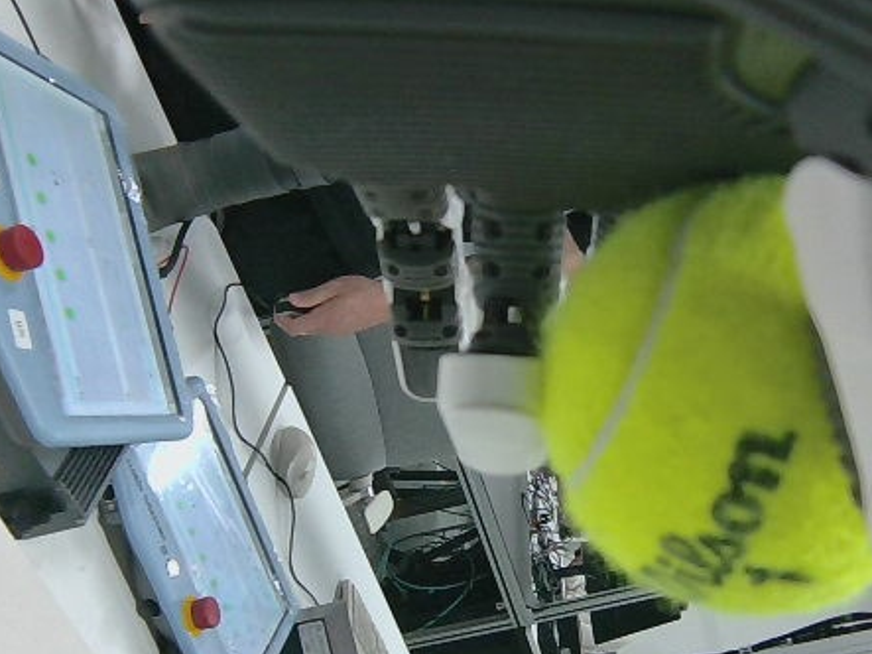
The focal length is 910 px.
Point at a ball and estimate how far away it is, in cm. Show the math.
Position in the image: (697, 452)
Endpoints: (639, 211), (737, 609)
Apparent size = sqrt((737 - 639)**2 + (609 - 211)**2) = 410 px
Actual size ~ 4.6 cm
Depth = focal length * actual size / apparent size = 910 * 4.6 / 410 = 10.2 cm
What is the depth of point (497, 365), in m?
0.130
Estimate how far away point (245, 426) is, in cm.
103.9
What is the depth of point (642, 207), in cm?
9.6
